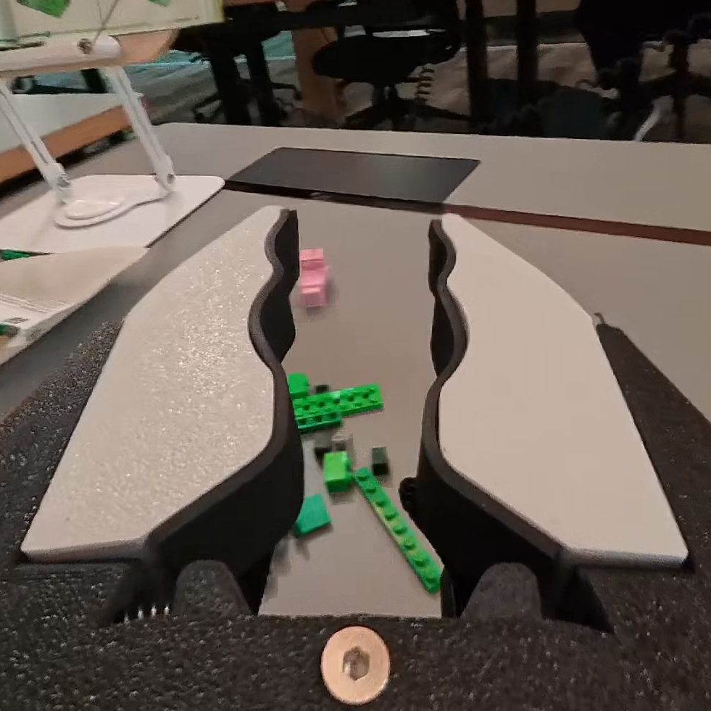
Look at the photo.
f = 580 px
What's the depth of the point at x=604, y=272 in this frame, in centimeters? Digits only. 37.0
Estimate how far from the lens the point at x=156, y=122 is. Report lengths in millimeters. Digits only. 3321
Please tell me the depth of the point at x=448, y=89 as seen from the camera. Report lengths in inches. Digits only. 119.6
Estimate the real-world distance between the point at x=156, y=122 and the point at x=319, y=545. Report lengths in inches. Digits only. 142.0
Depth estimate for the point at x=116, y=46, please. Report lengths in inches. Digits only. 17.2
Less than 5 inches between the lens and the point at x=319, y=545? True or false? false
